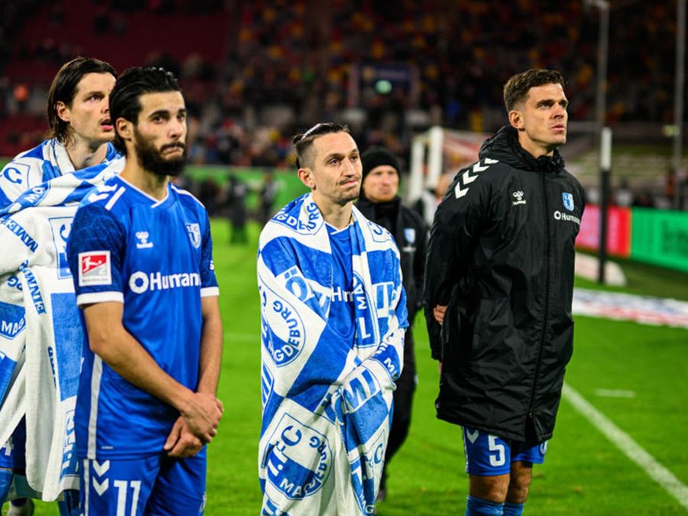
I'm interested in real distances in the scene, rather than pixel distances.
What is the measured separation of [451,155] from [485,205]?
21.1m

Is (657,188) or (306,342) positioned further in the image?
(657,188)

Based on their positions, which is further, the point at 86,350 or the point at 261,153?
the point at 261,153

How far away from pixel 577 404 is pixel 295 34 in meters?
39.6

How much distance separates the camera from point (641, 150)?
38.0 meters

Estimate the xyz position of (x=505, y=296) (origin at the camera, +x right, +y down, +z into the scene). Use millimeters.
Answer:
(763, 181, 4889)

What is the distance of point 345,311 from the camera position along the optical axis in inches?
175

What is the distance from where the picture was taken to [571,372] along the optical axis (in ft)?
37.7

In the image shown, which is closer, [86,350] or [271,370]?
[86,350]

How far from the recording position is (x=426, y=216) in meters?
14.2

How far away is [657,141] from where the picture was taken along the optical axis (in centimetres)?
3819

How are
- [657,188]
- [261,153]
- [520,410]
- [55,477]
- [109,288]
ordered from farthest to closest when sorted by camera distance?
[261,153] > [657,188] > [520,410] > [55,477] > [109,288]

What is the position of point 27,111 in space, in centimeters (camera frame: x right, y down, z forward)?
(-1311, -609, 4210)

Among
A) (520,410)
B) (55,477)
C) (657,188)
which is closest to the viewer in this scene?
(55,477)

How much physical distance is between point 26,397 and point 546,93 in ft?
9.14

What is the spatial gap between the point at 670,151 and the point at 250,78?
57.5 ft

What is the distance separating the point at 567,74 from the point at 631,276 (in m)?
21.8

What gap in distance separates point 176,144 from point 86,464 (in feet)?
3.62

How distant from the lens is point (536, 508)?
6.71 meters

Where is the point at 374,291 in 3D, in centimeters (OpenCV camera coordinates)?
(13, 15, 444)

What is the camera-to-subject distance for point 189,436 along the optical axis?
11.0 ft

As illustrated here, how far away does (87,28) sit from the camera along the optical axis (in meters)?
48.1

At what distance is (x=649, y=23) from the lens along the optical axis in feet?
144
